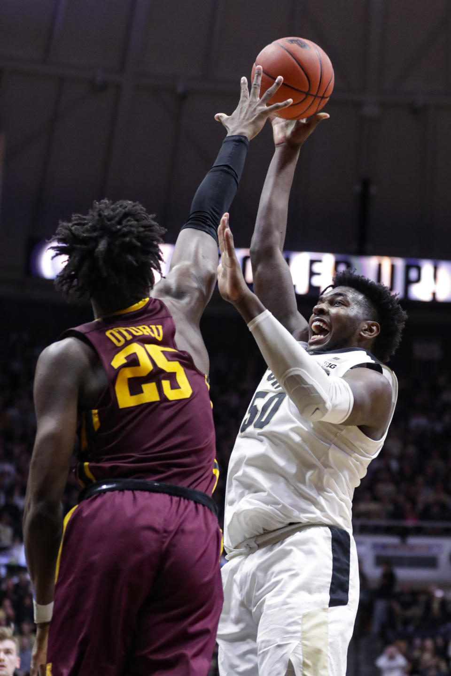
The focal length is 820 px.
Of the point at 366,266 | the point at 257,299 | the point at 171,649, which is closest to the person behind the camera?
the point at 171,649

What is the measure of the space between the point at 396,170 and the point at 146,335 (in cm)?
1425

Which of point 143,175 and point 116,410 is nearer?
point 116,410

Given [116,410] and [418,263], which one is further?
[418,263]

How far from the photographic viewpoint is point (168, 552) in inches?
90.0

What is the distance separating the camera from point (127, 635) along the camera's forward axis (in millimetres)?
2219

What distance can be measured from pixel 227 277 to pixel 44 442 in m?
0.99

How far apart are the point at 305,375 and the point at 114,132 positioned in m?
13.4

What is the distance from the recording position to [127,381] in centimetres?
240

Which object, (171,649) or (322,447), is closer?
(171,649)

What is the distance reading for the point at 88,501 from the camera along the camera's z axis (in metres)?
2.35

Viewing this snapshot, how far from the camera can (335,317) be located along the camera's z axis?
3605 millimetres

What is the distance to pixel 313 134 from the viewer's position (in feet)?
50.6

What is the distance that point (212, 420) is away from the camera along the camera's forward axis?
2676 millimetres

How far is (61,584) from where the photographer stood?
2.29 metres

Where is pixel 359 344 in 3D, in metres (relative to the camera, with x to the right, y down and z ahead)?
(0.59, 0.03, 3.62)

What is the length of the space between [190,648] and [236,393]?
15500 mm

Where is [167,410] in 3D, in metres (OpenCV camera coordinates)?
(-0.17, 0.22, 2.44)

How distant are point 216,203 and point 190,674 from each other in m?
1.78

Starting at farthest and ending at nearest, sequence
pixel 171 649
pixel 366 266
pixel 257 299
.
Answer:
1. pixel 366 266
2. pixel 257 299
3. pixel 171 649

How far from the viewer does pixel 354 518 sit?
13.9m

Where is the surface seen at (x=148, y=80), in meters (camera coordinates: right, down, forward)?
(-1.42, -4.73, 14.98)

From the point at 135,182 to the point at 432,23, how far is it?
6300 millimetres
